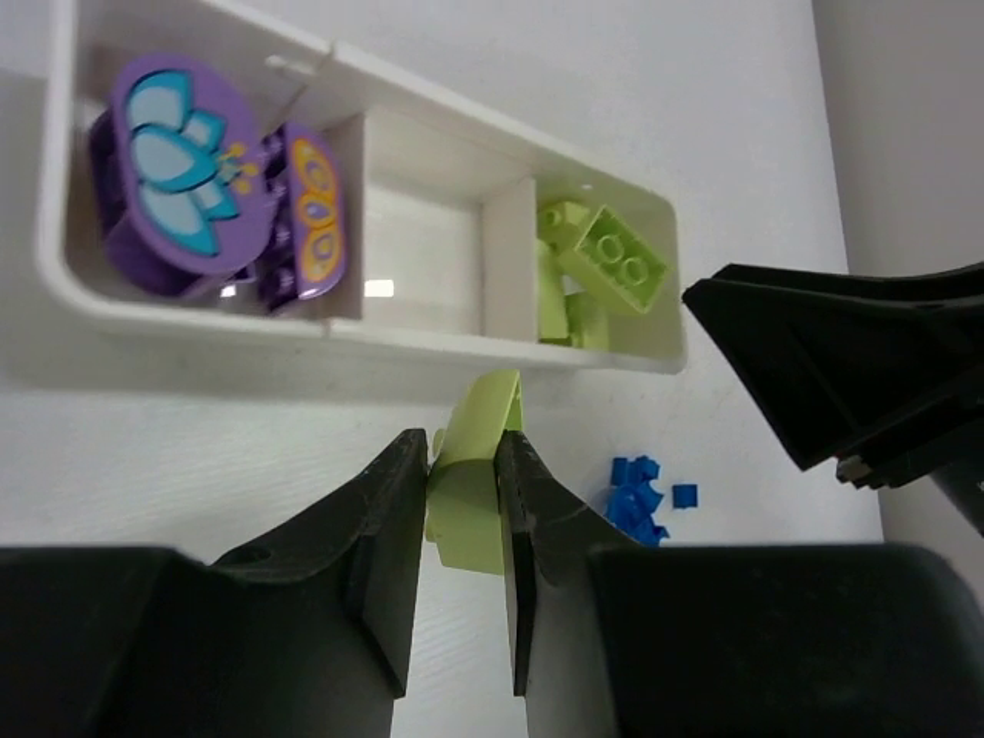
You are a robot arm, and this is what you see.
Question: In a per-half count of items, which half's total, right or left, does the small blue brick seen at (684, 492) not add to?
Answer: Left

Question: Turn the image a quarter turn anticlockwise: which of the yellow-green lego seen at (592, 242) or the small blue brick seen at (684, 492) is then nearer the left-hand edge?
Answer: The yellow-green lego

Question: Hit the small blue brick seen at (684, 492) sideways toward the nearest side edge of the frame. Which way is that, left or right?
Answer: Right

